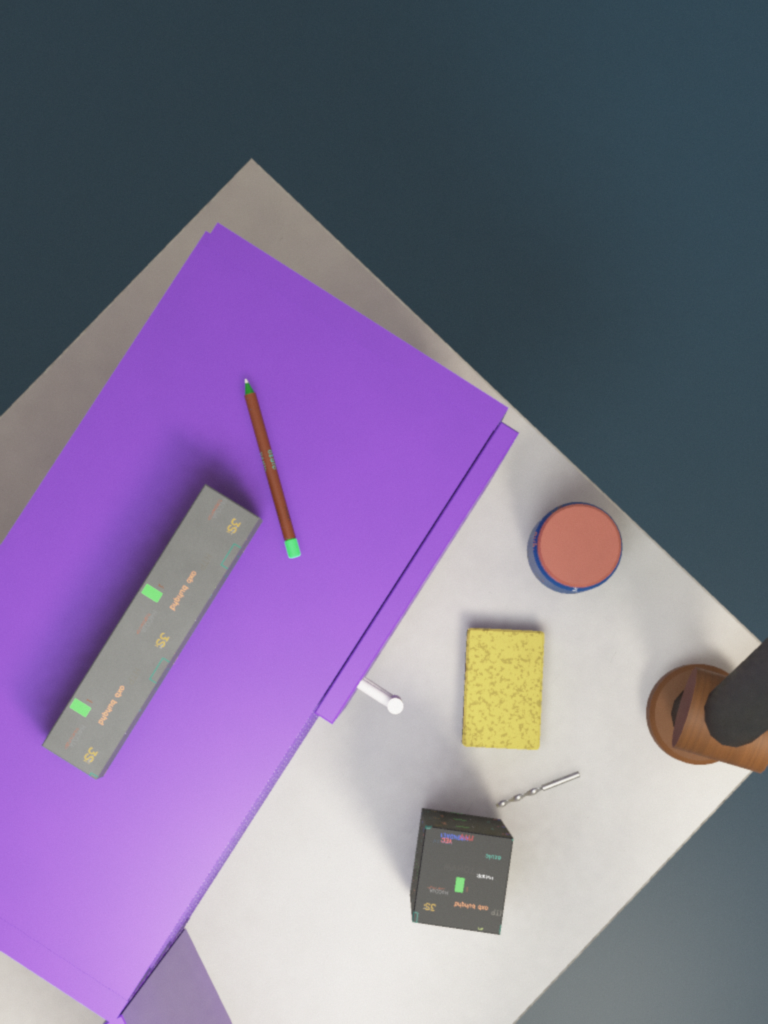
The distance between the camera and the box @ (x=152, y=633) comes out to 1.43 m.
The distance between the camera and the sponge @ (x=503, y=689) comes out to 1.90 m.
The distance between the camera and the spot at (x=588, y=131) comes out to 2.86 m.
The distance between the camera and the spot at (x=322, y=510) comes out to 1.48 m.
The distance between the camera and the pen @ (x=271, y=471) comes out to 1.47 m.
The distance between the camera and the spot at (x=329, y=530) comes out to 1.48 m.
